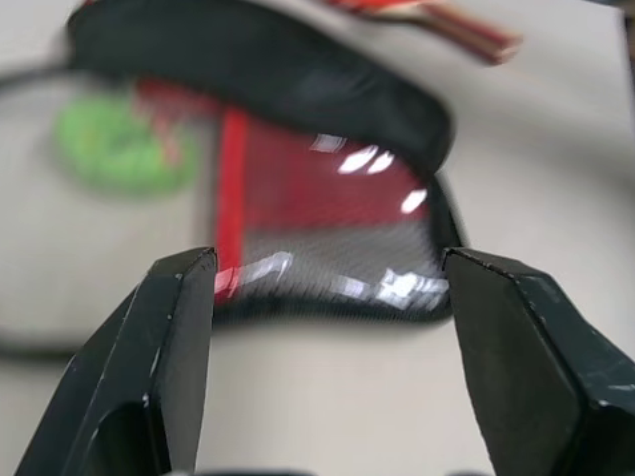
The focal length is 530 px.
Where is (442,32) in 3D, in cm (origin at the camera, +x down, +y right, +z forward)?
(-18.3, 11.1, 46.4)

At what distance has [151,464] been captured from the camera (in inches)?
2.53

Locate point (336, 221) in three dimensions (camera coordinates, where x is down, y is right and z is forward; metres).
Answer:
(-0.008, 0.009, 0.254)

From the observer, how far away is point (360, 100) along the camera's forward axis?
13.15 inches

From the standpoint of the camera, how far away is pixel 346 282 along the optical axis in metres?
0.23

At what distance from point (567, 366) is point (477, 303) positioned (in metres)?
0.03

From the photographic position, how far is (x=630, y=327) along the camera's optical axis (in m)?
0.25

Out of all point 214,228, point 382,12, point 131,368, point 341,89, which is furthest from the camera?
point 382,12

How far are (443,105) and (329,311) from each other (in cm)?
20.2

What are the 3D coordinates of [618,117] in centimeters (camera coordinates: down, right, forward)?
(-9.3, 23.0, 40.6)

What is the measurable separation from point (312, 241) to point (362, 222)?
0.03 metres

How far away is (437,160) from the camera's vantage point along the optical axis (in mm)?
310

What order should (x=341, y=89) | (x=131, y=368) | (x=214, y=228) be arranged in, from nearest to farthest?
1. (x=131, y=368)
2. (x=214, y=228)
3. (x=341, y=89)

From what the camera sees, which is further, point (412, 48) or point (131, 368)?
point (412, 48)

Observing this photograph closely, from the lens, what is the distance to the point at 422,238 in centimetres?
25.9

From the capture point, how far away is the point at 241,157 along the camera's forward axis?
0.26 meters

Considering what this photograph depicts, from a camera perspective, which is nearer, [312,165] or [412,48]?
[312,165]

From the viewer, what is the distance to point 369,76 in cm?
36.0

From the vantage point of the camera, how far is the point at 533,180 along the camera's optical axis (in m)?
0.32

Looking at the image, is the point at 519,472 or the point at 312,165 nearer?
the point at 519,472

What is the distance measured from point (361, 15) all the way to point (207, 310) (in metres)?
0.43

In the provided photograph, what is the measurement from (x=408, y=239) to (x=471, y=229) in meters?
0.04
